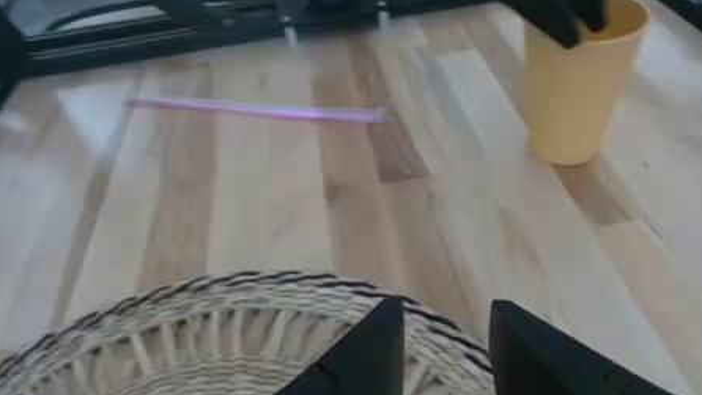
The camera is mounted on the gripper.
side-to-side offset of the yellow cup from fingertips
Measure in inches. Right: 4.0 inches.
